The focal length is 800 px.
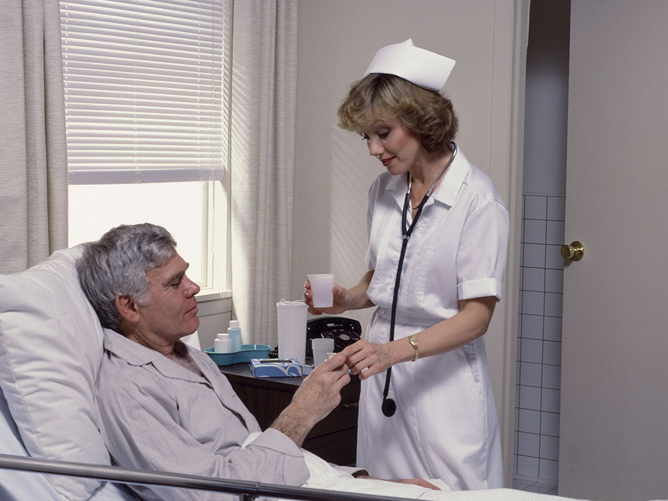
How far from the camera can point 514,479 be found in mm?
3824

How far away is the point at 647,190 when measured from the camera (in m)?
2.91

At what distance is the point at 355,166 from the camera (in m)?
3.32

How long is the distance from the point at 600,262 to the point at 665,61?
77 centimetres

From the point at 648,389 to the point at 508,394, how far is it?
20.1 inches

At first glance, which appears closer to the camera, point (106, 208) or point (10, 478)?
point (10, 478)

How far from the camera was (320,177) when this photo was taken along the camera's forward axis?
3.43 meters

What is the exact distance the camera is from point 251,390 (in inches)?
103

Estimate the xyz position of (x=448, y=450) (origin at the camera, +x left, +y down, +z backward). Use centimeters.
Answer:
(-27, 46, -186)

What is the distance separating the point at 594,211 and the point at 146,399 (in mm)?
2096

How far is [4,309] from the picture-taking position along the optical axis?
1.45 meters

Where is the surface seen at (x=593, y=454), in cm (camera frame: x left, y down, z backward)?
(-101, 79, -310)

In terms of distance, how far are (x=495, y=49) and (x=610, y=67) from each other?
17.5 inches

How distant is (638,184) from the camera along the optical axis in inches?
116

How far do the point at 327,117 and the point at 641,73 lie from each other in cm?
125

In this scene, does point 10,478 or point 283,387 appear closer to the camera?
point 10,478

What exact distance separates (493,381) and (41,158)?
1.79m

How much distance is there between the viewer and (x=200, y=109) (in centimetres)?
318

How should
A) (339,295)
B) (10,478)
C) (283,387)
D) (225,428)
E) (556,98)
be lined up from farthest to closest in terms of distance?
(556,98)
(283,387)
(339,295)
(225,428)
(10,478)

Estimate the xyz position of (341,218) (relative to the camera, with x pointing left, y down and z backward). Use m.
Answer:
(-0.03, -0.14, -3.38)

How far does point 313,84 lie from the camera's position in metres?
3.42

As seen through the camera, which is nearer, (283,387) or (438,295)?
(438,295)

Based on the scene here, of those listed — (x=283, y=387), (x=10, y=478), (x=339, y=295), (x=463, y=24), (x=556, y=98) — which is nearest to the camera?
(x=10, y=478)
